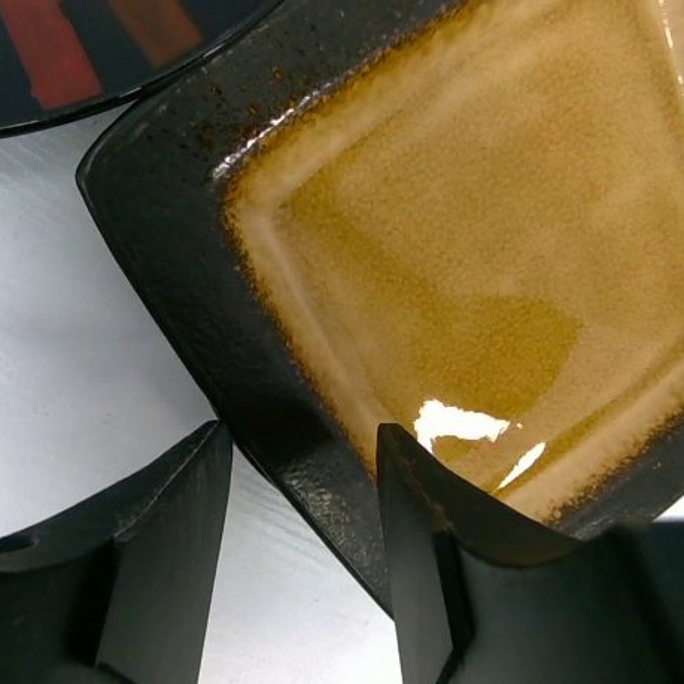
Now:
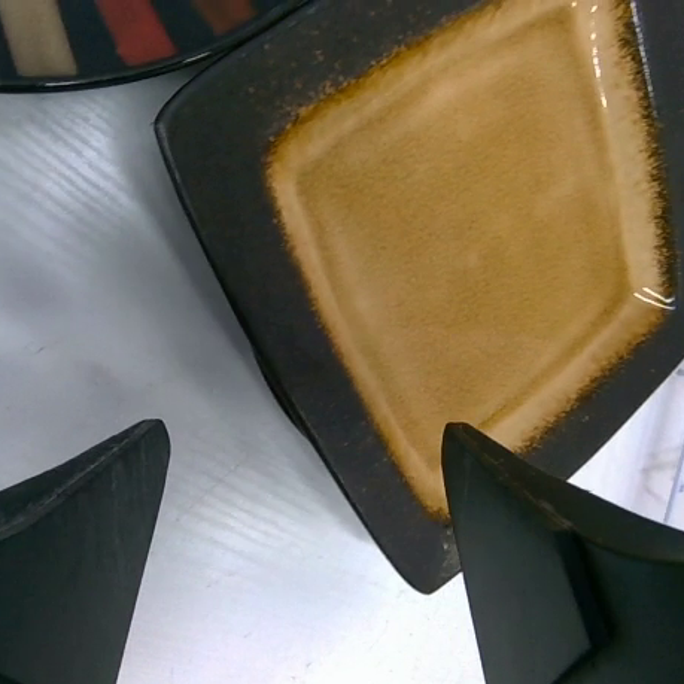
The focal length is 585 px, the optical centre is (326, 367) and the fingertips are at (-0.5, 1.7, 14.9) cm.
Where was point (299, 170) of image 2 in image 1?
[274, 203]
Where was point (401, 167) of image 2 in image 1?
[408, 186]
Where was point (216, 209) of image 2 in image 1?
[158, 265]
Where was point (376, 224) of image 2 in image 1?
[378, 254]
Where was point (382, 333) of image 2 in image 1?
[392, 376]
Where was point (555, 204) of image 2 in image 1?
[617, 212]
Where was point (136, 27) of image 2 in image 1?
[56, 63]
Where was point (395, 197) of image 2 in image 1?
[402, 221]
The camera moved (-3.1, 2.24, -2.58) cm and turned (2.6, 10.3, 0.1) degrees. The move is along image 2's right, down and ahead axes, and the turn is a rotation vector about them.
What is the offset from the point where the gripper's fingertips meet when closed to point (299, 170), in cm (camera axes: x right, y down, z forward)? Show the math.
Same point in image 1: (274, 203)
Lens distortion: small
With the camera's turn undone = (274, 203) rotated by (-2.6, -10.3, -0.1) degrees = (166, 227)
Disparity in x = 166 - 299 = -133 px
Pixels from centre = 166 - 326 = -160 px
Depth = (focal length × move right - pixels from centre × move ahead) / disparity = (585 × (-3.1) - (-160) × (-2.58)) / (-133) = (-1813.5 - 412.8) / (-133) = -2226.3 / (-133) = 16.7 cm
Right of the camera = (x - centre x) × depth / focal length = (299 - 326) × 16.7 / 585 = -0.8 cm
Down from the camera = (y - centre y) × depth / focal length = (170 - 367) × 16.7 / 585 = -5.6 cm
Offset = (right, down, depth) - fingertips = (-0.8, -5.6, 16.7) - (-0.5, 1.7, 14.9) = (-0.3, -7.3, 1.8) cm
Between the fingers? no
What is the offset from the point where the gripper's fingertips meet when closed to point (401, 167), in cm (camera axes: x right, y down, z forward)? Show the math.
Same point in image 1: (408, 186)
Lens distortion: small
With the camera's turn undone = (408, 186) rotated by (-2.6, -10.3, -0.1) degrees = (302, 216)
Disparity in x = 302 - 401 = -99 px
Pixels from centre = 302 - 326 = -24 px
Depth = (focal length × move right - pixels from centre × move ahead) / disparity = (585 × (-3.1) - (-24) × (-2.58)) / (-99) = (-1813.5 - 61.92) / (-99) = -1875.42 / (-99) = 18.9 cm
Right of the camera = (x - centre x) × depth / focal length = (401 - 326) × 18.9 / 585 = 2.4 cm
Down from the camera = (y - centre y) × depth / focal length = (167 - 367) × 18.9 / 585 = -6.5 cm
Offset = (right, down, depth) - fingertips = (2.4, -6.5, 18.9) - (-0.5, 1.7, 14.9) = (2.9, -8.2, 4.0) cm
Between the fingers? no
